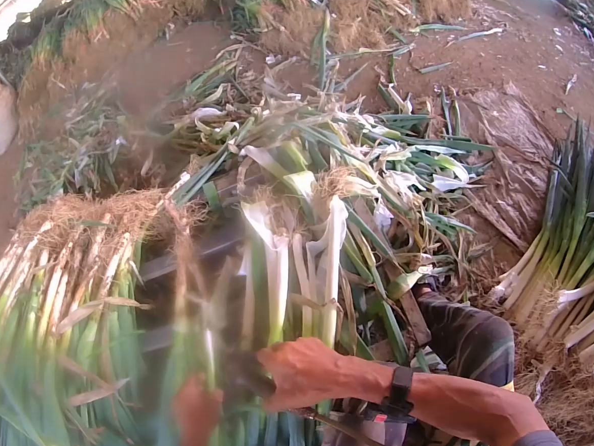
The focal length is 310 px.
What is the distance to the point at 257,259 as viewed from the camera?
0.602 m

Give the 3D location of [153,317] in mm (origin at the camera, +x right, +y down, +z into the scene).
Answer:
(-467, 316, 928)

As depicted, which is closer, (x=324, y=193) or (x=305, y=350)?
(x=305, y=350)

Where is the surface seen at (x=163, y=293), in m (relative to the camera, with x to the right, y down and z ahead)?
(-0.417, 0.226, 0.908)

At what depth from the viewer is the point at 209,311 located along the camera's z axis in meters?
0.576

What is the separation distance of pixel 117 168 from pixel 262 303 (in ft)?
3.261

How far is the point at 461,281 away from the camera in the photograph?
0.796m

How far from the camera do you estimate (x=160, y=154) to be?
1.134m

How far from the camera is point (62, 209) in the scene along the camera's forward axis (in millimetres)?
546

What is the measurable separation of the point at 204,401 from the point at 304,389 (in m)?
0.186

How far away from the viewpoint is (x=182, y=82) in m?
1.368

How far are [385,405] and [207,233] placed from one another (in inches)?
29.50

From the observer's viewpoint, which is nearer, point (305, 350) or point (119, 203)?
point (305, 350)

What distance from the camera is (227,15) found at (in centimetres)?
164.5

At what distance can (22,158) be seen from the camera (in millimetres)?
1389

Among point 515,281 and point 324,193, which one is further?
point 515,281

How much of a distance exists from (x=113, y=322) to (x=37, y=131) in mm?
1966

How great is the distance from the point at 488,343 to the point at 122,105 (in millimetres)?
1736

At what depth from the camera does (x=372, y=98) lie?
1.192m

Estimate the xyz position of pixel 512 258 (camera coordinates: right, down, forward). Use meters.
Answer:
(0.680, 0.097, 0.794)

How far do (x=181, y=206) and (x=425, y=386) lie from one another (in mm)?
600

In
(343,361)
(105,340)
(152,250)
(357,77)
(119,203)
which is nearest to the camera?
(343,361)

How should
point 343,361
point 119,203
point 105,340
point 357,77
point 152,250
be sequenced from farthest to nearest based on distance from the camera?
point 357,77
point 152,250
point 119,203
point 105,340
point 343,361
